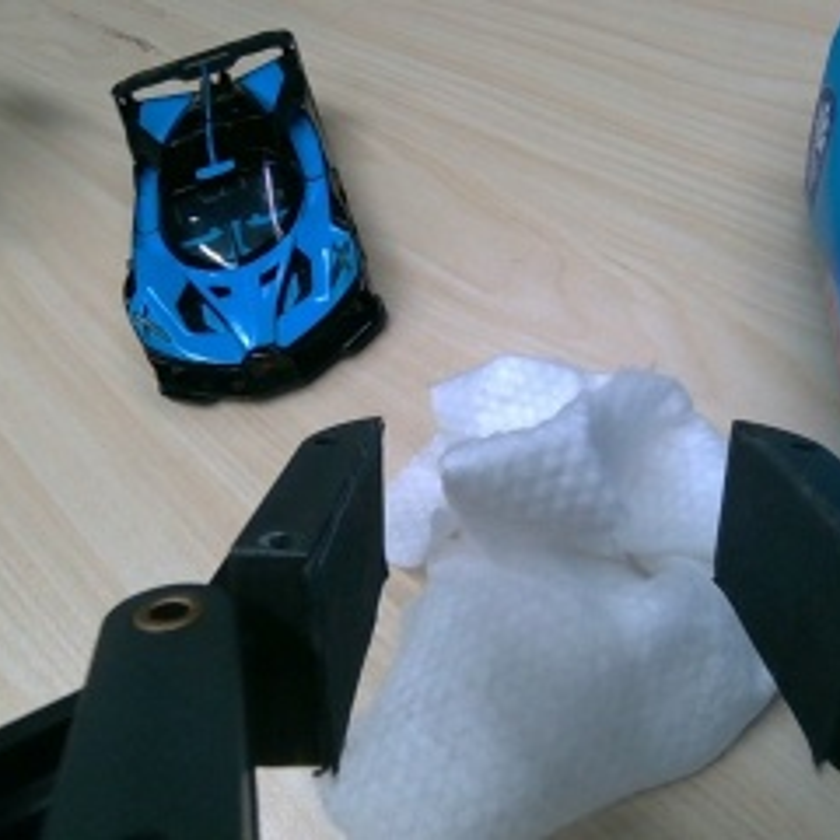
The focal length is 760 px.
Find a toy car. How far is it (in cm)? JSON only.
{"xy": [253, 306], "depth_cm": 20.7}
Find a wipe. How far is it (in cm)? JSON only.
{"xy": [575, 687], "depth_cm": 12.8}
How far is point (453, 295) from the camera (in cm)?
22.2
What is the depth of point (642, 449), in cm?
13.6
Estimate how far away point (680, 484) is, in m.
0.141
